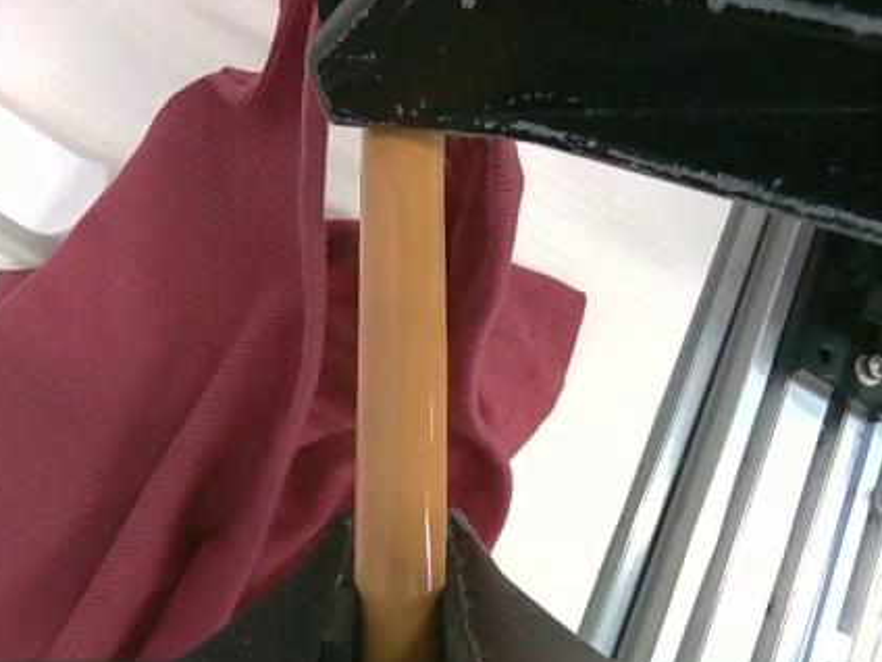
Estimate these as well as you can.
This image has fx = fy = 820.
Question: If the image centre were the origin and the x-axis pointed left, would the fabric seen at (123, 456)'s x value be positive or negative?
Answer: Positive.

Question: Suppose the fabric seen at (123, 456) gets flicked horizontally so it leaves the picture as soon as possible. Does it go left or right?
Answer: Left.

